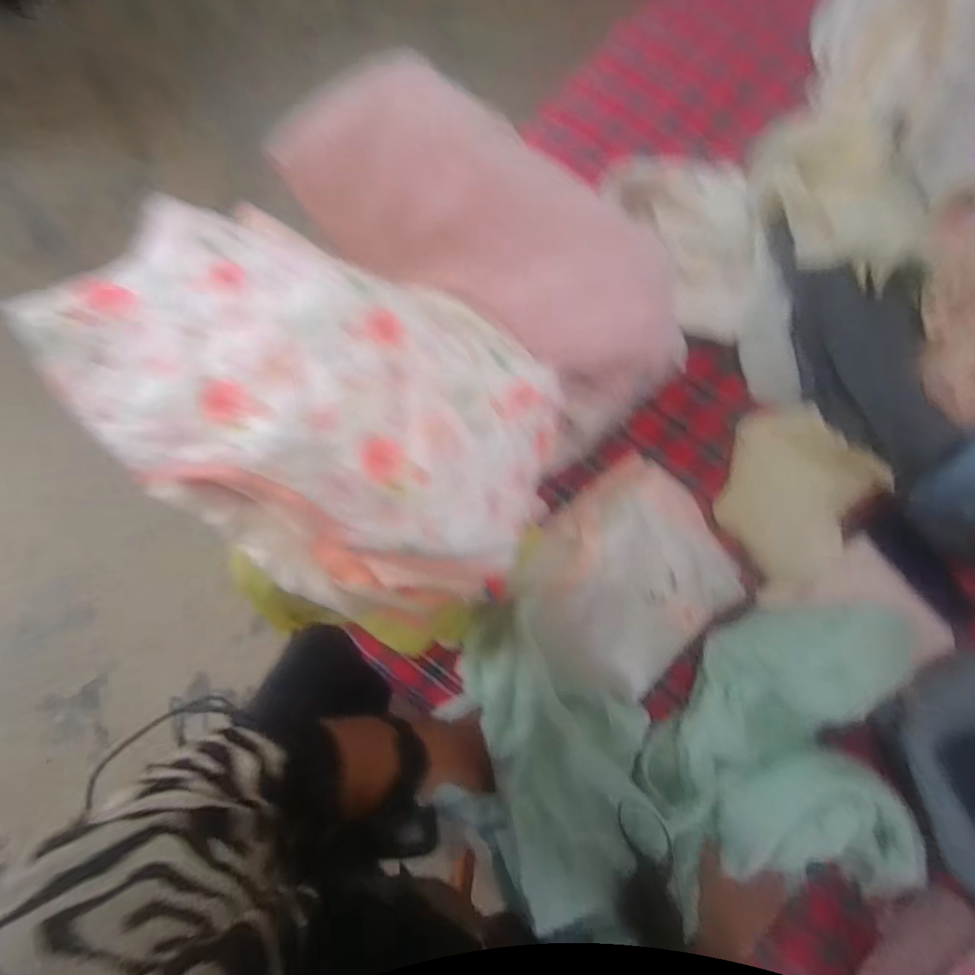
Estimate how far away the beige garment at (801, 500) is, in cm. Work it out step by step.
Edge pixels: (874, 455), (766, 594)
Real size ~ 19.2 cm
Size in the image = sqrt((874 - 766)**2 + (594 - 455)**2) = 176 px
Focal length ~ 530 px
Depth = focal length * real size / size in the image = 530 * 19.2 / 176 = 57.8 cm
